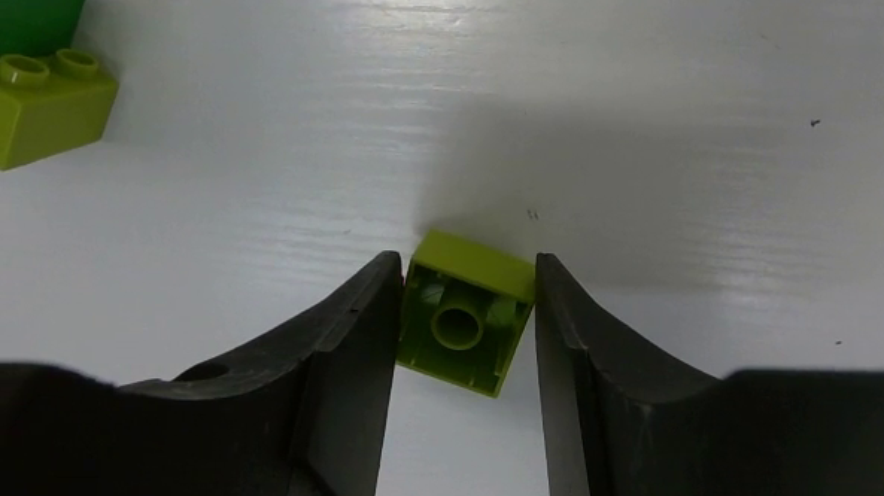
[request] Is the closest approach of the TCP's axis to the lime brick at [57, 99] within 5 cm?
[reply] No.
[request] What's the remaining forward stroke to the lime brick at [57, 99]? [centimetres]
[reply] 2.4 cm.
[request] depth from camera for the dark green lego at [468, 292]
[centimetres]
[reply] 15.1 cm.
